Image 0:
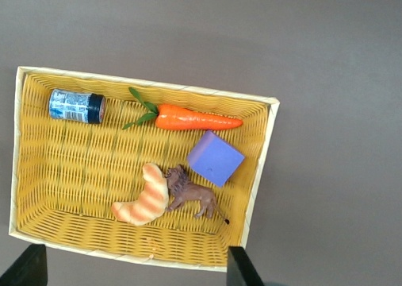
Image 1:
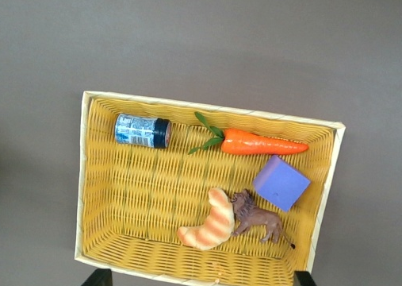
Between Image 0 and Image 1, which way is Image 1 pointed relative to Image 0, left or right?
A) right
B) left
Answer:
B) left
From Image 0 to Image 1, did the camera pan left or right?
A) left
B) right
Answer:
A) left
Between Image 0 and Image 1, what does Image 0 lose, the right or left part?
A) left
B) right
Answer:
A) left
